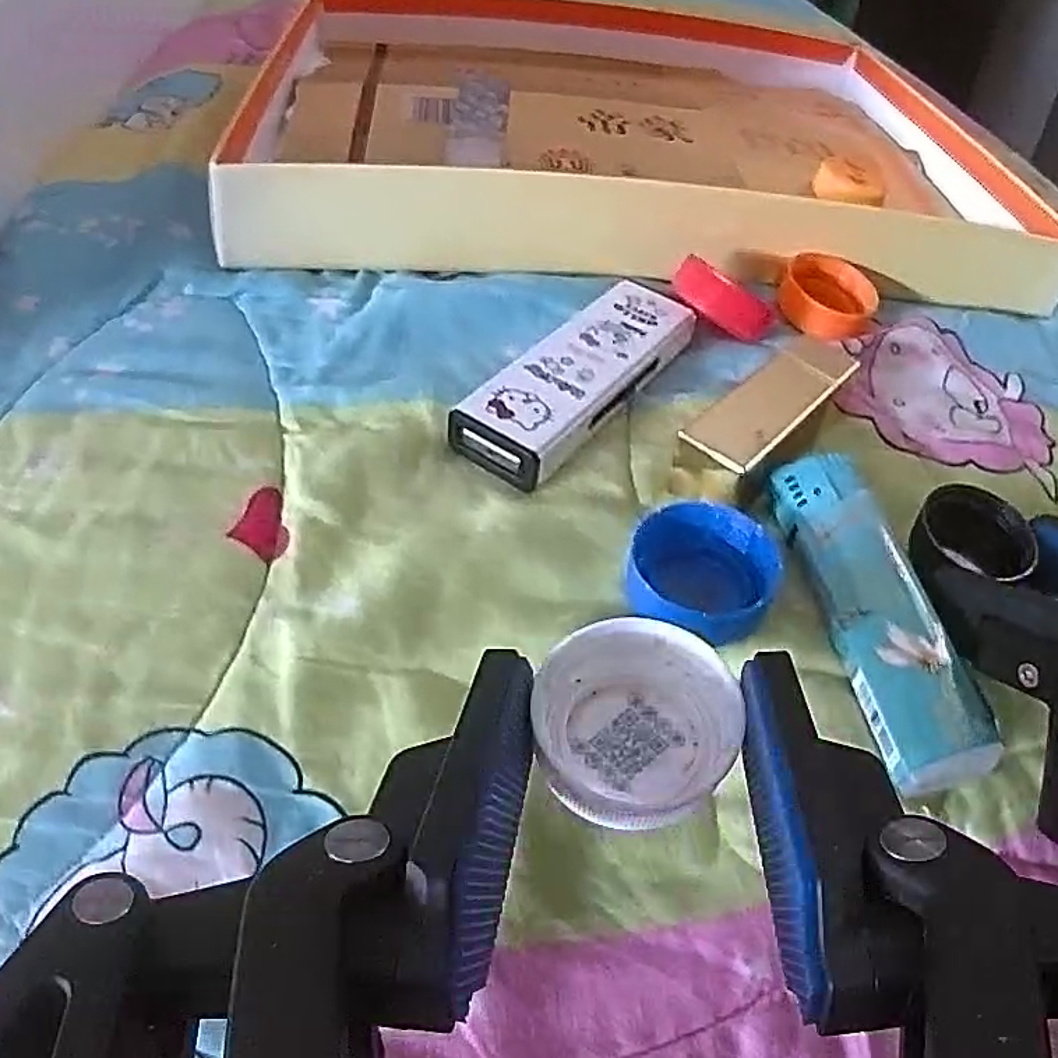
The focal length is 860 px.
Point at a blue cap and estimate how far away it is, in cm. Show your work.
Location: (702, 572)
Edge pixels: (631, 540), (775, 596)
Apparent span = sqrt((775 - 631)^2 + (596 - 540)^2) = 155 px
Real span: about 3.1 cm
Distance from the camera = focal length * real span / apparent span = 860 * 3.1 / 155 = 17.2 cm
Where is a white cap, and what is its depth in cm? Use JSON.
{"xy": [639, 761], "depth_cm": 11.9}
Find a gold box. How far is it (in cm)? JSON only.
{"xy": [772, 419], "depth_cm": 19.9}
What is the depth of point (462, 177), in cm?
22.7
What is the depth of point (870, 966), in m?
0.066
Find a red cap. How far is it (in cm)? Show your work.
Location: (723, 296)
Edge pixels: (675, 271), (766, 333)
Apparent span = sqrt((766 - 675)^2 + (333 - 271)^2) = 110 px
Real span: about 3.1 cm
Distance from the camera = focal length * real span / apparent span = 860 * 3.1 / 110 = 24.2 cm
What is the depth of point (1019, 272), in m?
0.291
